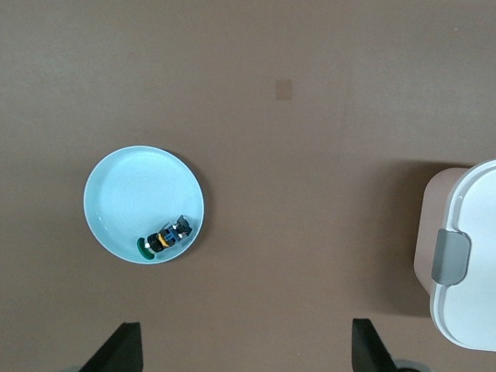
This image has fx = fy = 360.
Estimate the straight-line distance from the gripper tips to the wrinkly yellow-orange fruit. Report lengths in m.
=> I can't see the wrinkly yellow-orange fruit here.
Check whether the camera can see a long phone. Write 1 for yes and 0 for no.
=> 0
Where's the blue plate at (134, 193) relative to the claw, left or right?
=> Left.
